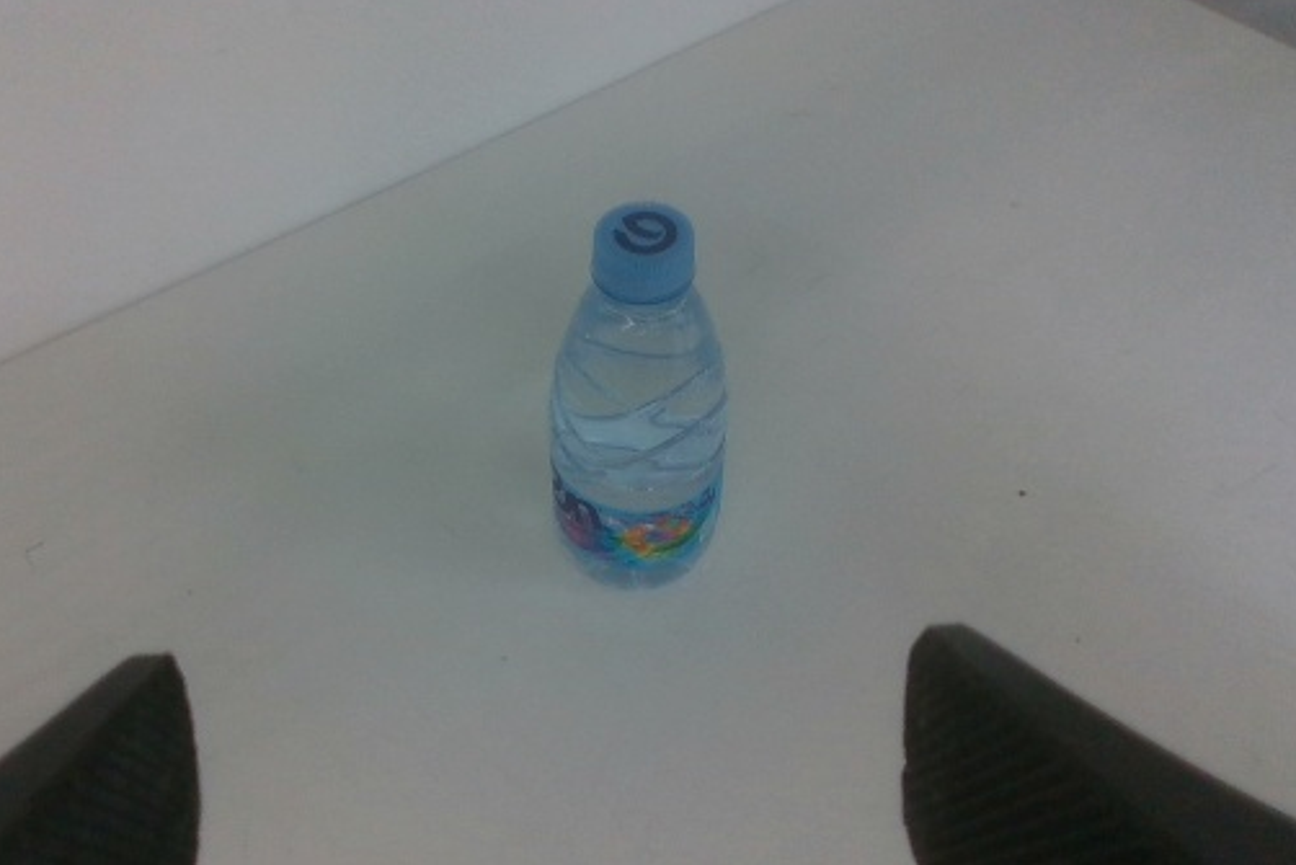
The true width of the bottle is 6.1 centimeters.
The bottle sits 37.8 centimeters from the camera.
